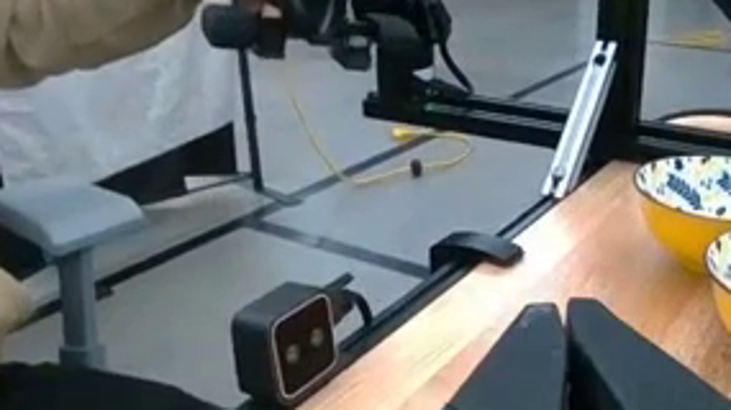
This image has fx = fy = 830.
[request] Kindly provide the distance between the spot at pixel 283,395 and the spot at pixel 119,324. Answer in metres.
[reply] About 2.02 m.
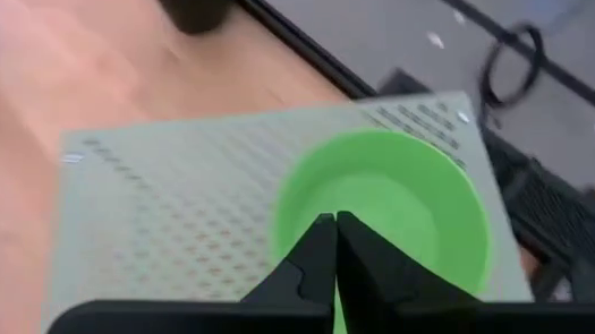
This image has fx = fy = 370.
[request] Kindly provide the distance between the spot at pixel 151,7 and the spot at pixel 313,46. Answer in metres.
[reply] About 0.24 m.
